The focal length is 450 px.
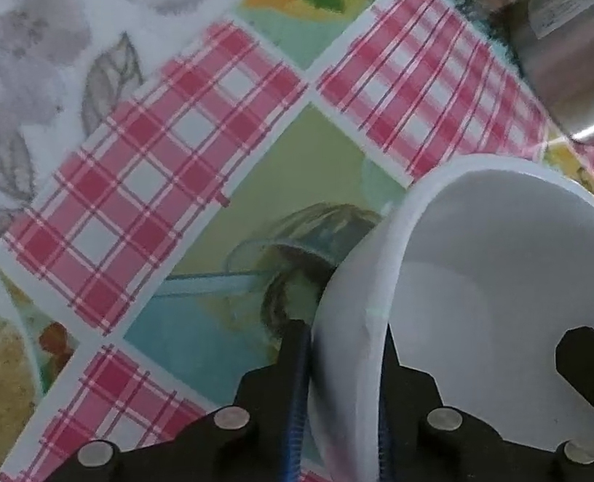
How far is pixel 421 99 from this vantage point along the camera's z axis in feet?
0.658

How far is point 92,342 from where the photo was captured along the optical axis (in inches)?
5.11

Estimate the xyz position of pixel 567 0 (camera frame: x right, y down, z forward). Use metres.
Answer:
(0.164, -0.147, 0.208)

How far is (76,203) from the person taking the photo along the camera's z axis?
0.135 metres

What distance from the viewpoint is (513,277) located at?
149 millimetres

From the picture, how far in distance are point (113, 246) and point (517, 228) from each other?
0.132 metres

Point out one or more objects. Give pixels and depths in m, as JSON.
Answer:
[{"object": "white squarish ceramic bowl", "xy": [478, 277], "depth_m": 0.154}]

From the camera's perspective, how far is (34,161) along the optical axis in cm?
13.1

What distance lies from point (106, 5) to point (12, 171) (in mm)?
77

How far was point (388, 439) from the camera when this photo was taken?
0.077 m

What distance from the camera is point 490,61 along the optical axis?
0.773 ft

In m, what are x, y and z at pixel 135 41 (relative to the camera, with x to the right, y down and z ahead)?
(-0.064, -0.076, 0.153)

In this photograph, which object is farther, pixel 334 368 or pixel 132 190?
pixel 132 190

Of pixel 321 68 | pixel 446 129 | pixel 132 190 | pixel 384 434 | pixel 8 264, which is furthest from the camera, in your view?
pixel 446 129

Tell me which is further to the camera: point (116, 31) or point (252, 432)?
point (116, 31)

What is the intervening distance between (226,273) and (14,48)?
0.389 feet

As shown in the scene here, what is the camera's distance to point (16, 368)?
0.387ft

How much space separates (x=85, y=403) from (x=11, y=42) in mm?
132
